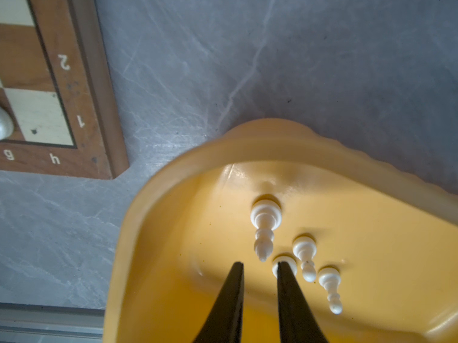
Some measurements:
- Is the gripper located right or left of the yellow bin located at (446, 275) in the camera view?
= left
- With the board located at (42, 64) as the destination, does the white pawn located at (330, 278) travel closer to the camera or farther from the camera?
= closer
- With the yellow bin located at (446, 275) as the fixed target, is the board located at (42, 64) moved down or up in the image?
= down
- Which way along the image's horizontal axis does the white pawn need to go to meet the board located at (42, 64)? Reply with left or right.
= left
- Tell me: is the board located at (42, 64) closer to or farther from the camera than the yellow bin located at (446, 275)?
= closer
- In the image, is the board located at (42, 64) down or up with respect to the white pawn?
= up
